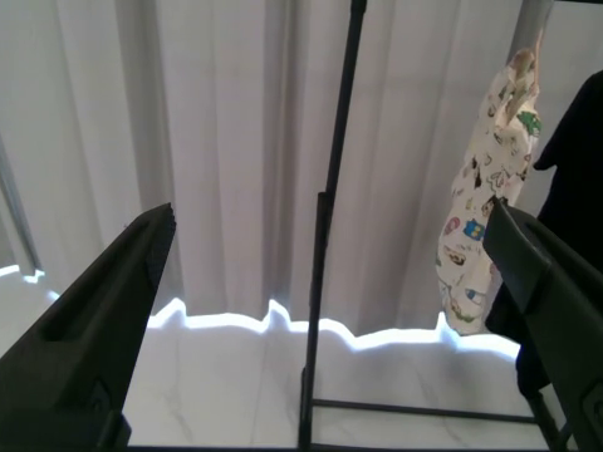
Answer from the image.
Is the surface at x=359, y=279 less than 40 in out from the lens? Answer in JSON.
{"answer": false}

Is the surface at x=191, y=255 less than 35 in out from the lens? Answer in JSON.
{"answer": false}

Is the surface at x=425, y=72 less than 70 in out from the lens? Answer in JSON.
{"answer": true}

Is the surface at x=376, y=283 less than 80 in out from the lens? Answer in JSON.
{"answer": true}

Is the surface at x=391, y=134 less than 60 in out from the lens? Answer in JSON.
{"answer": true}

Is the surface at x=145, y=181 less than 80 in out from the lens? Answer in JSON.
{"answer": true}

